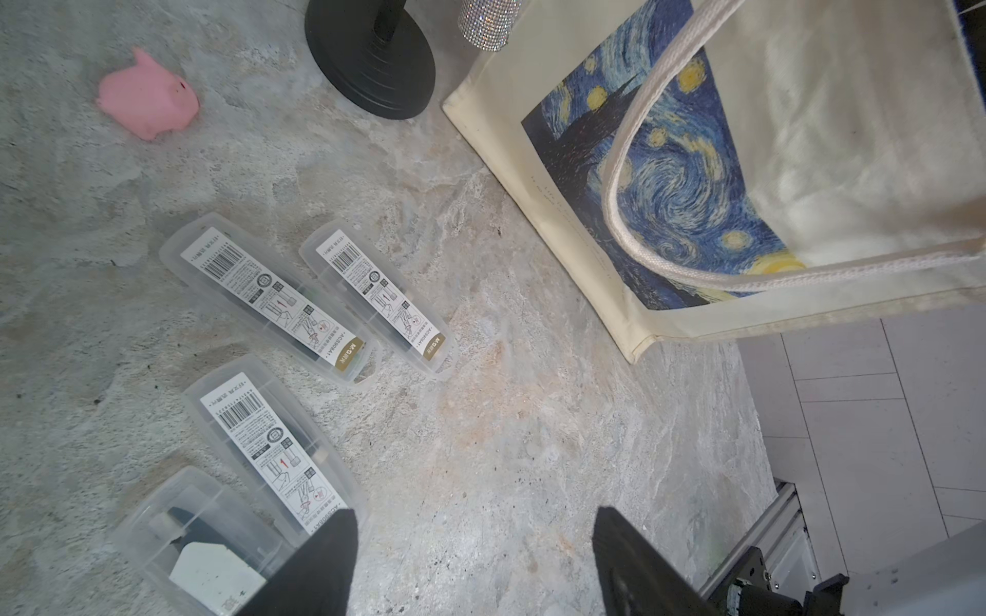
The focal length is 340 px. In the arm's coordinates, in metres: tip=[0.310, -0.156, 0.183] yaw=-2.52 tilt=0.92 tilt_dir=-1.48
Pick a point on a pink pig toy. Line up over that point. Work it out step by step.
Pink pig toy: at (149, 99)
Where the gripper would land: (344, 470)
Gap right in the picture: about -0.130 m
Gap up in the picture: about 0.193 m
Picture right, in the arm's axes = (cos(yaw), sin(yaw)) = (cos(-2.52), sin(-2.52)) = (-0.813, -0.582)
Picture up, in the arm's axes = (-sin(yaw), cos(yaw)) = (0.582, -0.813)
Move = gap right * picture right + gap up * picture up = -0.130 * (-0.813, -0.582) + 0.193 * (0.582, -0.813) = (0.218, -0.081) m
Goal = tip + move = (0.310, -0.156) + (0.218, -0.081) = (0.528, -0.237) m
Distance to move = sqrt(0.218^2 + (-0.081)^2) = 0.233 m
Already lined up (within 0.02 m)? 0.233 >= 0.02, so no
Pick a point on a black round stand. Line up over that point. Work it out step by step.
Black round stand: at (367, 43)
Where the gripper would land: (344, 470)
Gap right in the picture: about -0.018 m (measured parallel to the ground, though from here the point appears right of the landing spot)
Gap up in the picture: about 0.315 m
Picture right, in the arm's axes = (cos(yaw), sin(yaw)) = (cos(-2.52), sin(-2.52)) = (-0.813, -0.582)
Picture up, in the arm's axes = (-sin(yaw), cos(yaw)) = (0.582, -0.813)
Move = gap right * picture right + gap up * picture up = -0.018 * (-0.813, -0.582) + 0.315 * (0.582, -0.813) = (0.198, -0.246) m
Goal = tip + move = (0.310, -0.156) + (0.198, -0.246) = (0.508, -0.402) m
Distance to move = sqrt(0.198^2 + (-0.246)^2) = 0.316 m
Already lined up (within 0.02 m)? 0.316 >= 0.02, so no
